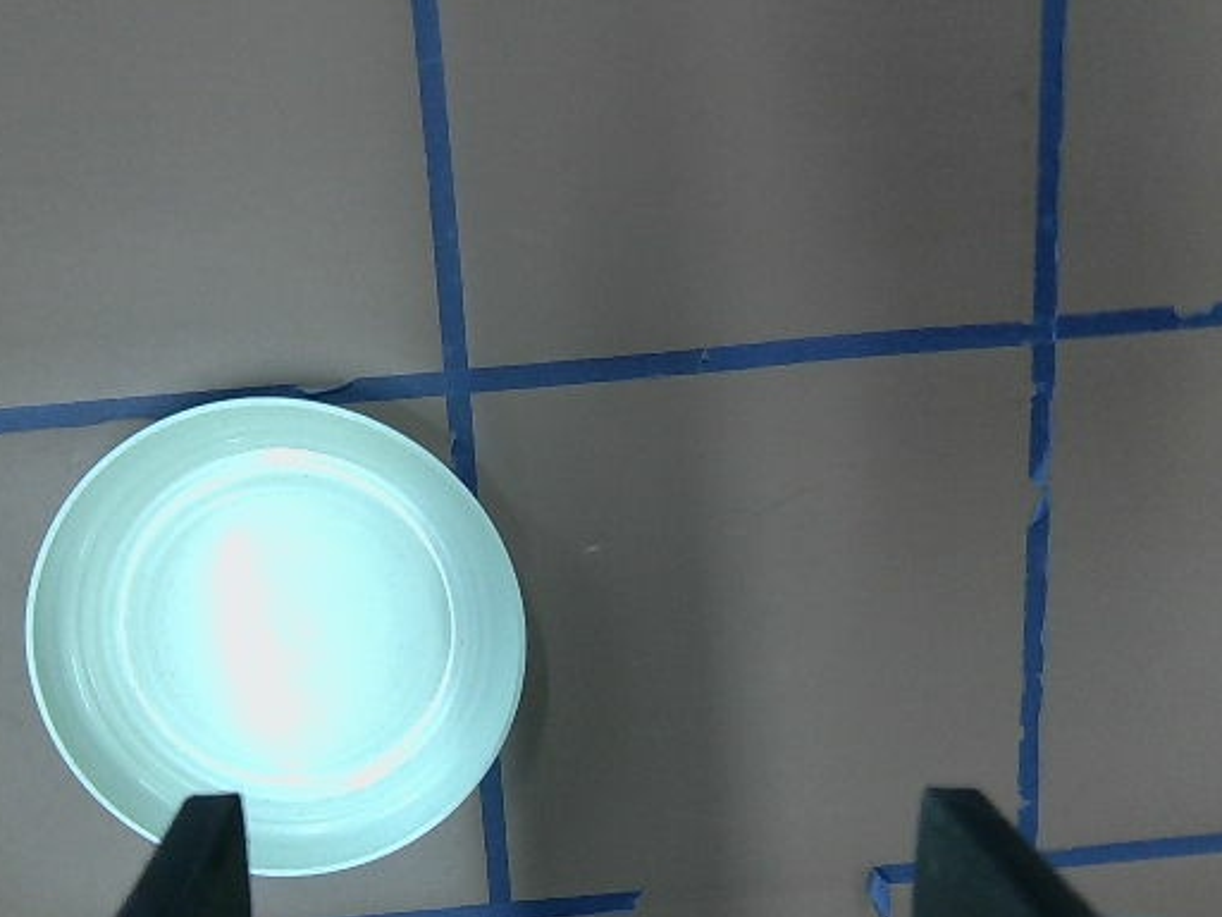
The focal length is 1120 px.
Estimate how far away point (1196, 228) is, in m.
0.448
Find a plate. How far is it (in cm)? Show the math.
Position in the image: (275, 614)
Edges: (37, 559), (513, 707)
Size in pixels = √((513 − 37)² + (707 − 559)²) = 498 px
Physical size ≈ 19.9 cm
Depth = focal length × physical size / size in pixels = 1120 × 19.9 / 498 = 44.8 cm
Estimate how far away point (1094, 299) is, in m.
0.453
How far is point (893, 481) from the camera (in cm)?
46.6
